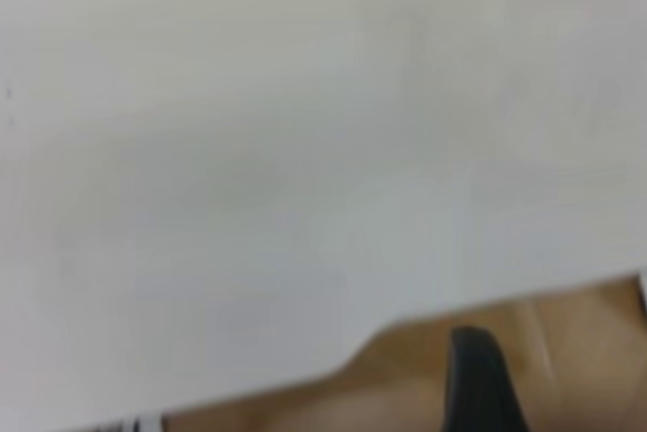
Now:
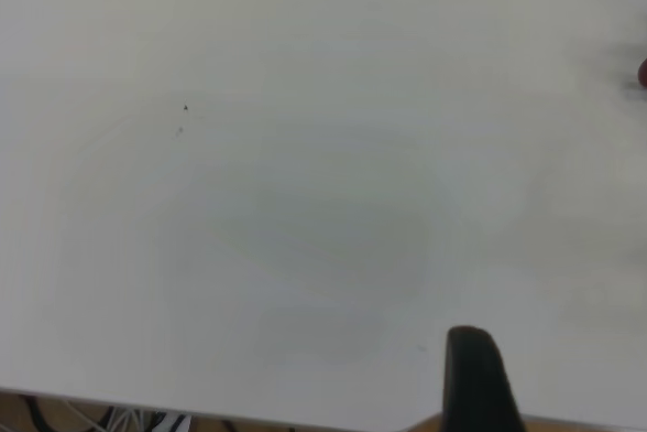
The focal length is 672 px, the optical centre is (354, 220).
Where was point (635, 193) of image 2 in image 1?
[506, 50]
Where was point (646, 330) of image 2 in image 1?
[548, 187]
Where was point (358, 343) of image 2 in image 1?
[275, 293]
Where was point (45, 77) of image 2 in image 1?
out of view
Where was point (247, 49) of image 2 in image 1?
[53, 8]
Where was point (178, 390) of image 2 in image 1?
[107, 401]
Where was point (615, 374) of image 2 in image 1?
[529, 239]
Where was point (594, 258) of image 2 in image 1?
[483, 131]
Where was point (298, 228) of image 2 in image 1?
[177, 194]
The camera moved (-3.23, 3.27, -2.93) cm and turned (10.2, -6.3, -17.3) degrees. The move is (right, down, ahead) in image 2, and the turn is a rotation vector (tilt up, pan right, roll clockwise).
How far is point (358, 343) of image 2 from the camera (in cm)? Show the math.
Match in image 1: (275, 293)
Lens distortion: small
Corrected for the turn = (275, 293) rotated by (-10.2, 6.3, 17.3) degrees = (310, 398)
Shift in y = 398 - 343 = 55 px
Pixels from centre = 398 - 220 = 178 px
Depth = (focal length * move down - pixels from centre * move ahead) / shift = (672 * 3.27 - 178 * (-2.93)) / 55 = (2197.44 - (-521.54)) / 55 = 2718.98 / 55 = 49.4 cm
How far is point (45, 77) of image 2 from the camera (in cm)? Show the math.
Match in image 1: out of view, so can't triangulate
Depth: about 57.0 cm
